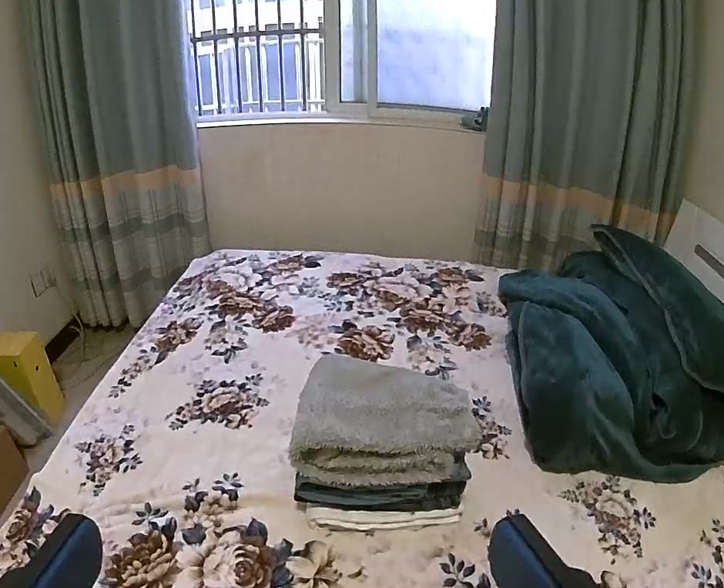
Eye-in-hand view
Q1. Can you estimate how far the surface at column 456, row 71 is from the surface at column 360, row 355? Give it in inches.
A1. I get 52.3 in.

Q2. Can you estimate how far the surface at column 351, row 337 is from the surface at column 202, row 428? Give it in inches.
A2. I get 20.0 in.

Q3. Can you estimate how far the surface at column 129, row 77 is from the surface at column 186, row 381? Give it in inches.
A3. I get 52.0 in.

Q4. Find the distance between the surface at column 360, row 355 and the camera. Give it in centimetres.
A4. 124.7 cm.

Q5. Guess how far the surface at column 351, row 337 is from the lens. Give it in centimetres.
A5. About 131.9 cm.

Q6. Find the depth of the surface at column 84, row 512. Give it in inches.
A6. Maybe 28.9 in.

